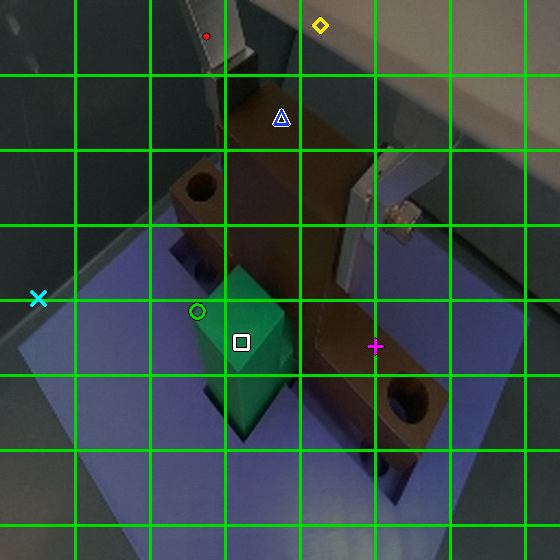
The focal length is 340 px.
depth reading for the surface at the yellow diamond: 8.0 cm
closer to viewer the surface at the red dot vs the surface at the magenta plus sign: the surface at the red dot
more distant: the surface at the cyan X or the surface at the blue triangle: the surface at the cyan X
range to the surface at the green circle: 14.9 cm
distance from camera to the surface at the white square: 14.3 cm
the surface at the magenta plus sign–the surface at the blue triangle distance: 9.7 cm
